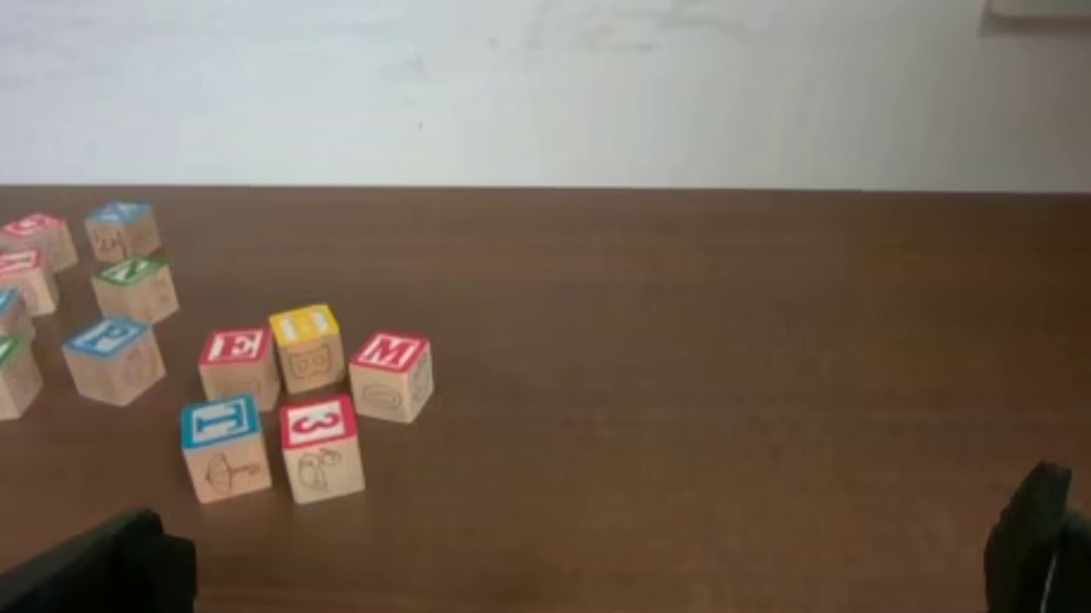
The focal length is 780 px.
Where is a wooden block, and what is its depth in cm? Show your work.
Location: (390, 363)
Opposite edges: (386, 419), (396, 334)
Apparent span = sqrt((396 - 386)^2 + (419 - 334)^2) = 86 px
Actual span ≈ 4.1 cm
Distance from the camera = focal length * actual span / apparent span = 780 * 4.1 / 86 = 37.2 cm
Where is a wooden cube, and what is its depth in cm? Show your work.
Location: (225, 454)
Opposite edges: (213, 400), (233, 494)
Apparent span = sqrt((233 - 213)^2 + (494 - 400)^2) = 96 px
Actual span ≈ 4.1 cm
Distance from the camera = focal length * actual span / apparent span = 780 * 4.1 / 96 = 33.3 cm
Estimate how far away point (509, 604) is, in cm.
28.7
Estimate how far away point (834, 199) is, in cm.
61.5
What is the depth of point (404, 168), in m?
0.63
